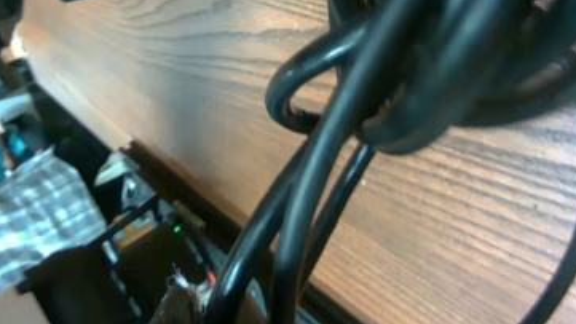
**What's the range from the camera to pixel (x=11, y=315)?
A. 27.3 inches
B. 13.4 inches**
B.

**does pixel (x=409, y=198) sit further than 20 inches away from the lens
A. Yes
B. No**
B.

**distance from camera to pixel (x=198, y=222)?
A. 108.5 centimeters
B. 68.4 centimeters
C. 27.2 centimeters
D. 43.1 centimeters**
D.

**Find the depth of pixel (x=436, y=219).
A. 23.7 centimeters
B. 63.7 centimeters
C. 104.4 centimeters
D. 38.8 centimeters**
A.

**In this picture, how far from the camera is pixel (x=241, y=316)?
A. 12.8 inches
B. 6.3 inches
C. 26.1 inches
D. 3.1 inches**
D.

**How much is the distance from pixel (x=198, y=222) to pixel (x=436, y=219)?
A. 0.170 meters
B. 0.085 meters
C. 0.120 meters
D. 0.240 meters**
D.

